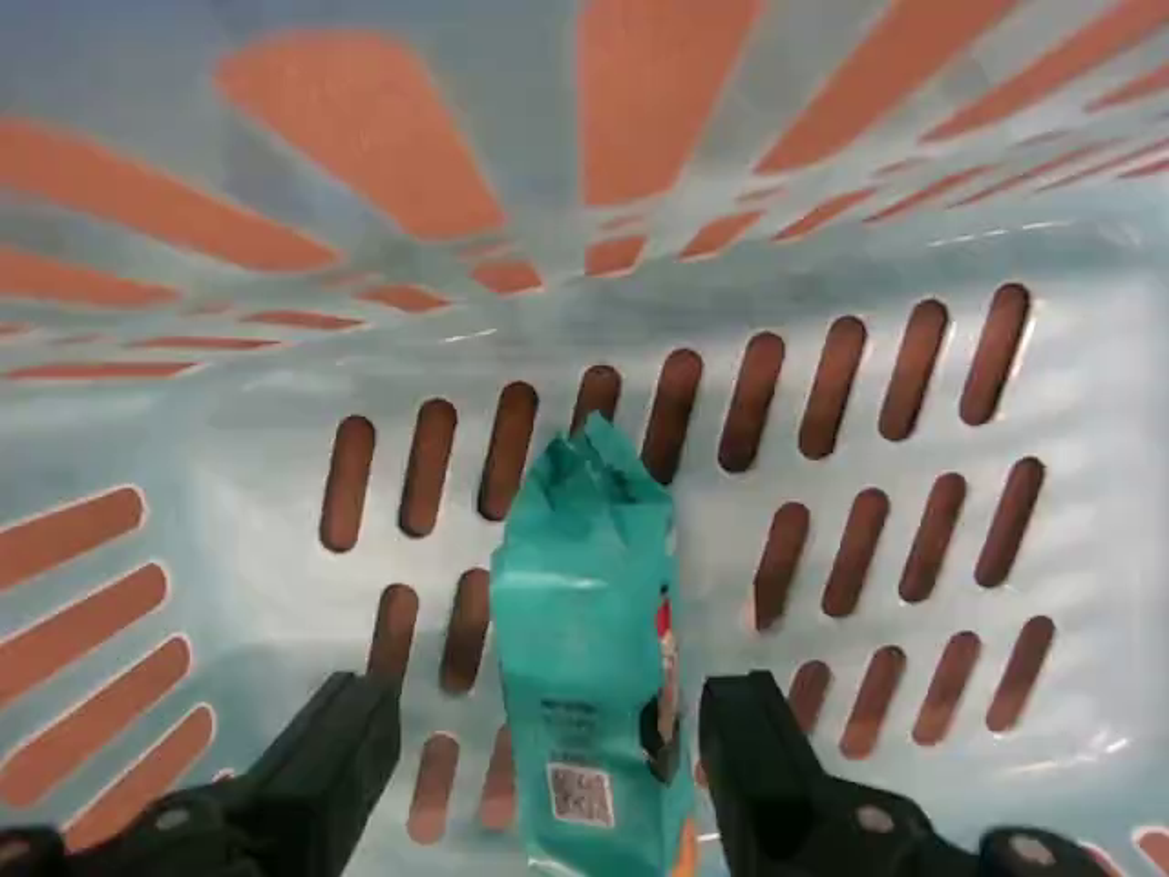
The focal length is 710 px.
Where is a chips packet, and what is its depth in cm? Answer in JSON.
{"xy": [589, 675], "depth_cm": 15.4}
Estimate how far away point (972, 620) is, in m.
0.204
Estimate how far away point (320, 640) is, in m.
0.196
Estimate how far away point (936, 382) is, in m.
0.183
